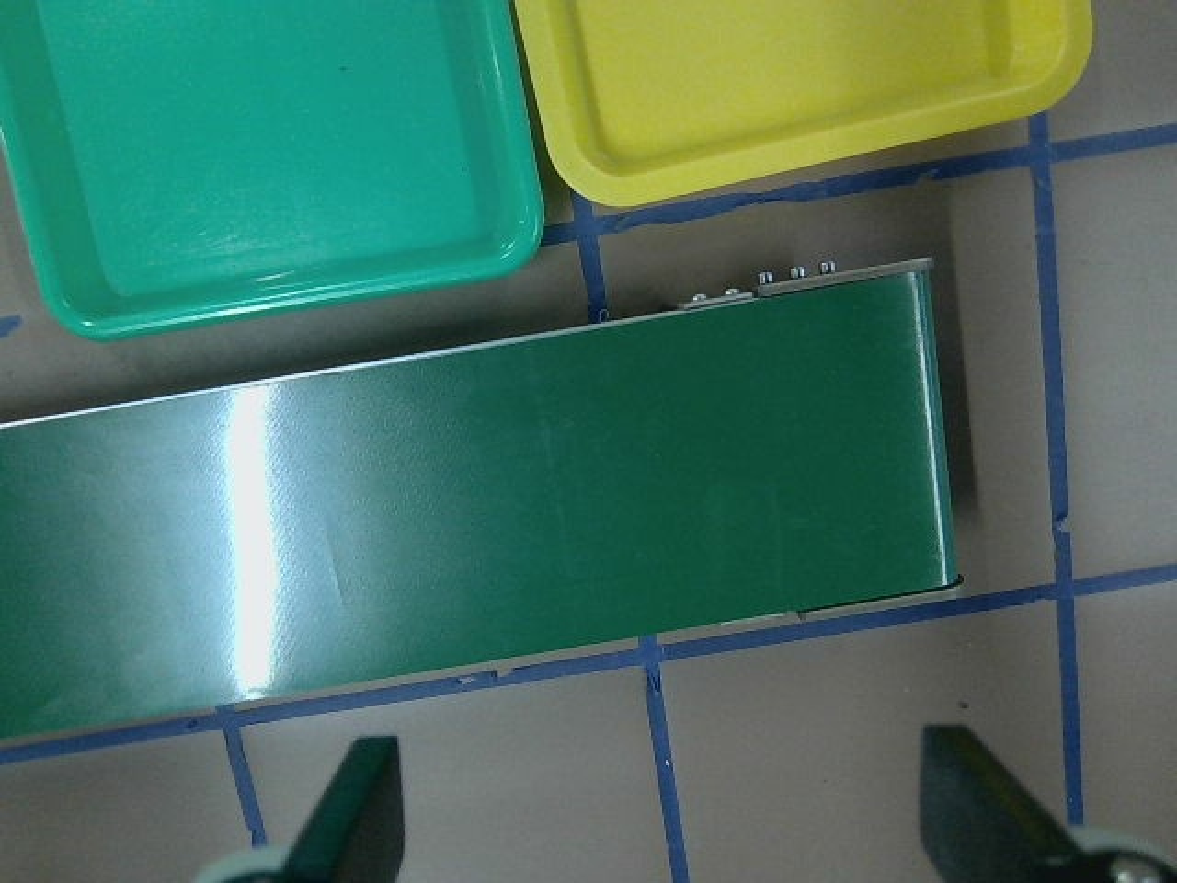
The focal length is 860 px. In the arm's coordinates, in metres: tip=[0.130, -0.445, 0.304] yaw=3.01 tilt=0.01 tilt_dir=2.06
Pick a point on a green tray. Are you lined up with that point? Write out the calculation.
Green tray: at (223, 157)
Going straight down, the gripper lands at: (616, 505)
Offset right in the picture: about -0.192 m
Offset up in the picture: about 0.172 m
Picture right, in the arm's axes = (cos(yaw), sin(yaw)) = (cos(3.01), sin(3.01)) = (-0.991, 0.131)
Picture up, in the arm's axes = (-sin(yaw), cos(yaw)) = (-0.131, -0.991)
Move = offset right * picture right + offset up * picture up = -0.192 * (-0.991, 0.131) + 0.172 * (-0.131, -0.991) = (0.168, -0.196) m
New position = tip + move = (0.130, -0.445) + (0.168, -0.196) = (0.298, -0.641) m
Length of the move = sqrt(0.168^2 + (-0.196)^2) = 0.258 m
Lined up (within 0.02 m)? 0.258 >= 0.02, so no
